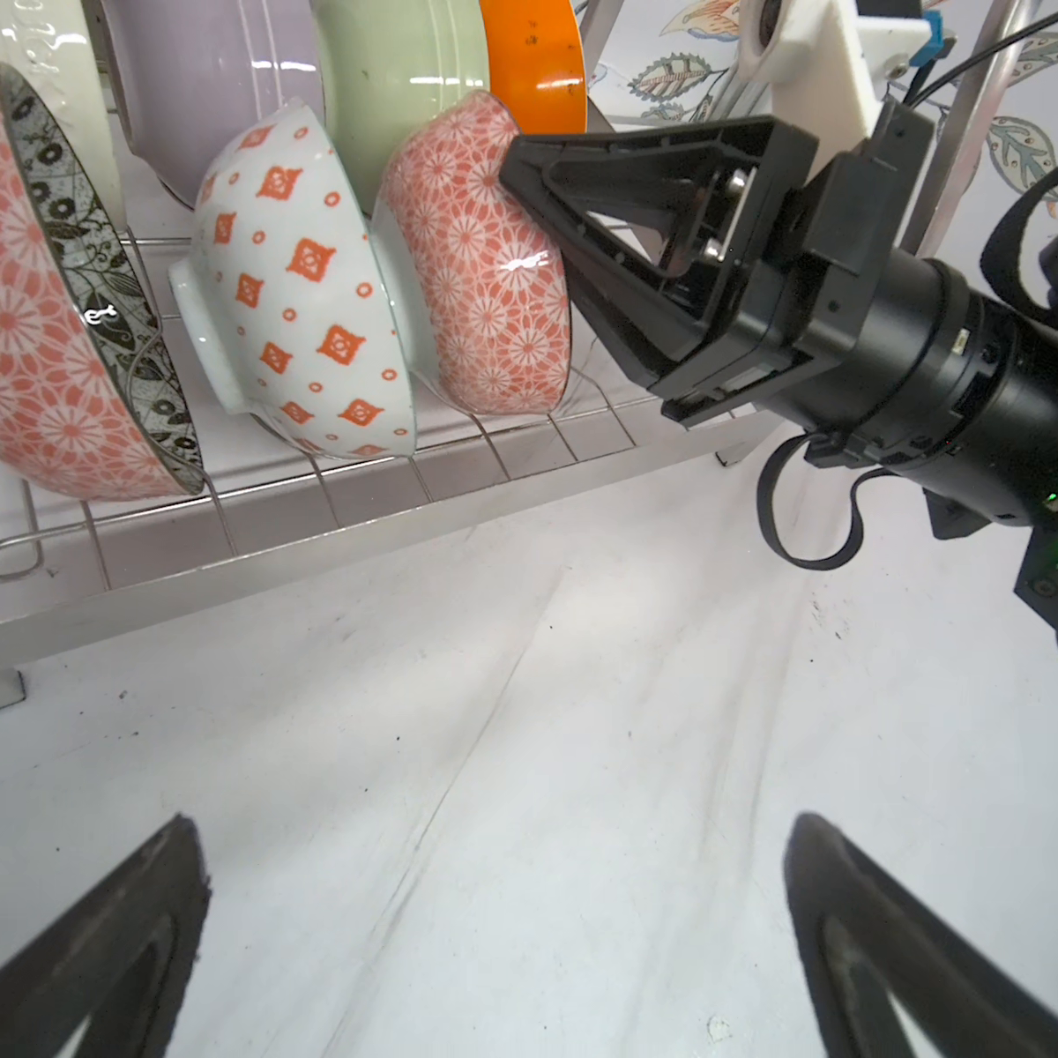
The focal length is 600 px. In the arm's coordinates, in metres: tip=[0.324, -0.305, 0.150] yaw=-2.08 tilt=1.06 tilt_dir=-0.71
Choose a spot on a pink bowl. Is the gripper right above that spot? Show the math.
Pink bowl: pixel (485, 262)
Going straight down, the gripper lands at: (355, 890)
Error right in the image: about 0.004 m
Error up in the image: about 0.163 m
Image right, in the arm's axes = (cos(yaw), sin(yaw)) = (cos(-2.08), sin(-2.08)) = (-0.487, -0.873)
Image up, in the arm's axes = (-sin(yaw), cos(yaw)) = (0.873, -0.487)
Move = error right * image right + error up * image up = 0.004 * (-0.487, -0.873) + 0.163 * (0.873, -0.487) = (0.140, -0.083) m
New position = tip + move = (0.324, -0.305) + (0.140, -0.083) = (0.464, -0.388) m
Distance to move = sqrt(0.140^2 + (-0.083)^2) = 0.163 m
Lined up (within 0.02 m)? 0.163 >= 0.02, so no
